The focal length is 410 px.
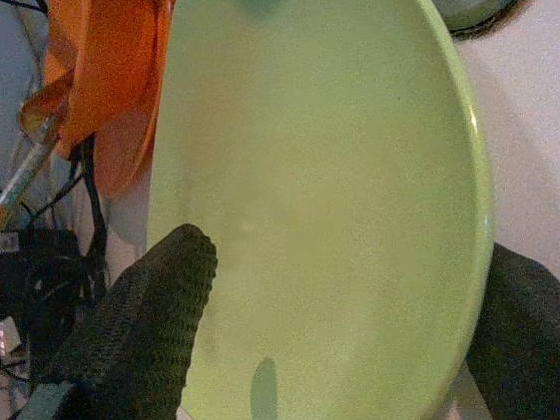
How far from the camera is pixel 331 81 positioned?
0.128 meters

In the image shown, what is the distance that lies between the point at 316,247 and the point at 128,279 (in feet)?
0.249

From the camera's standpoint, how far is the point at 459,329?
0.251 feet

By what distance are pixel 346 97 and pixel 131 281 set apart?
0.083 m

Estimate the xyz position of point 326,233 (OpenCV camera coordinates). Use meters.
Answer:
(0.016, 0.008, 0.135)

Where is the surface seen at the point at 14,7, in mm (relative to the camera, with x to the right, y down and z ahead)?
(-274, -209, 425)

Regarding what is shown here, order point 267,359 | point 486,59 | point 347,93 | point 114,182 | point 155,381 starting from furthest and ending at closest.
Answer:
point 114,182 > point 267,359 > point 347,93 > point 486,59 > point 155,381

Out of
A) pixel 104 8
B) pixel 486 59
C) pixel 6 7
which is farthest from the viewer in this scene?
pixel 6 7

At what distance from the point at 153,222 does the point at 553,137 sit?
9.13 inches

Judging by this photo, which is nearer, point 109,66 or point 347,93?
point 347,93

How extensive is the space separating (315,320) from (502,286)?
0.251ft

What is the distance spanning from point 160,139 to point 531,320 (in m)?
0.231

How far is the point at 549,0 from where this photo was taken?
0.291 ft

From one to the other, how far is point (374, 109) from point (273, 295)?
8.6 cm

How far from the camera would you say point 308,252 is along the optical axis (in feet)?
0.472

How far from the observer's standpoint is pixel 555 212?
8.8cm

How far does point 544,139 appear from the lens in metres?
0.090

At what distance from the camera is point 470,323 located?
0.075m

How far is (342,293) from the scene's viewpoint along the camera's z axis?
0.128 meters

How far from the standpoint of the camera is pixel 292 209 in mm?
152

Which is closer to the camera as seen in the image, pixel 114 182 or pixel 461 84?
pixel 461 84

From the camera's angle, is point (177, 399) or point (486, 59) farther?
point (486, 59)

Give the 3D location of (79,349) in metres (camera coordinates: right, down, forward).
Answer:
(-0.031, 0.022, 0.063)
